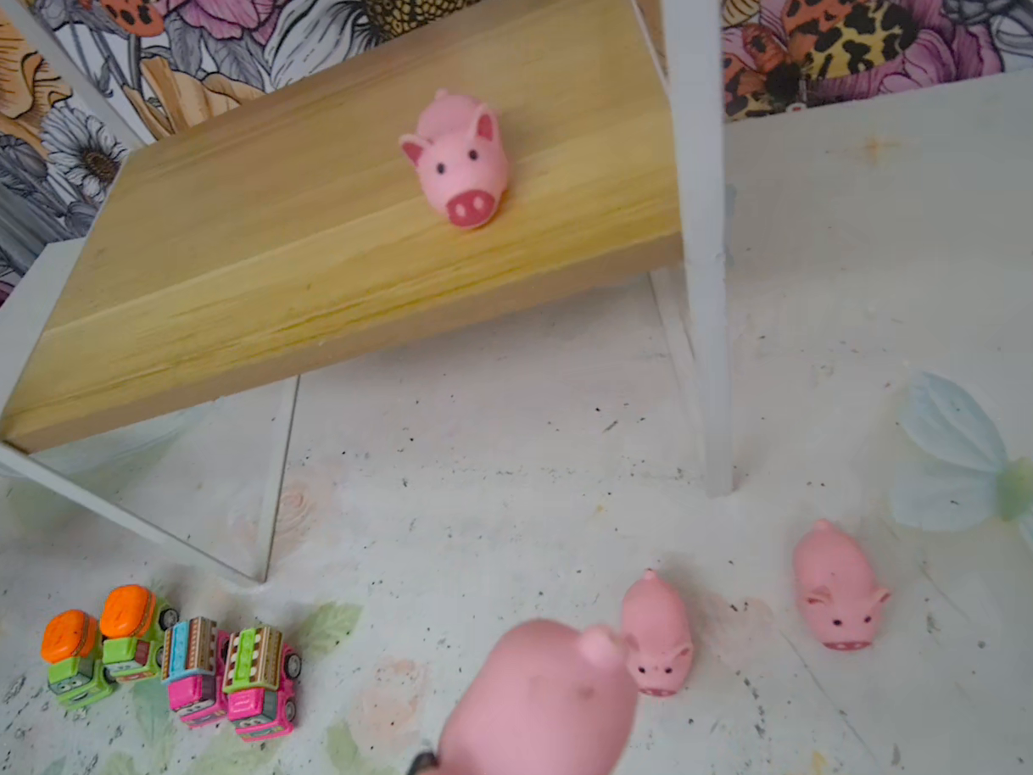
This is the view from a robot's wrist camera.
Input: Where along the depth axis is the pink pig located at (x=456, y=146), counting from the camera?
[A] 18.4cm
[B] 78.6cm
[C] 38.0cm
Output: A
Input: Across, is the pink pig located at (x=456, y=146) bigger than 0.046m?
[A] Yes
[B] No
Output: B
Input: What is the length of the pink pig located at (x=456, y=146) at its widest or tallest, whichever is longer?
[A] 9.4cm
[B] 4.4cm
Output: B
